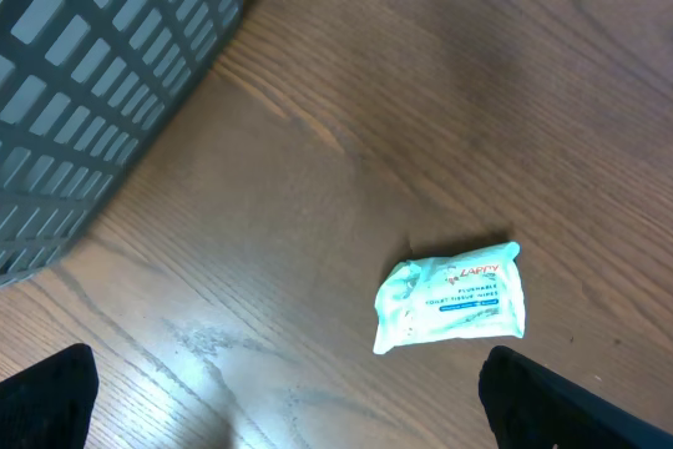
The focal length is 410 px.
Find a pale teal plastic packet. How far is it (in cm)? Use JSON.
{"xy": [448, 297], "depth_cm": 33.7}
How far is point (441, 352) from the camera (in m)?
0.36
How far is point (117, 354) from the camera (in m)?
0.37
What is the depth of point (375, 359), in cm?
36.2
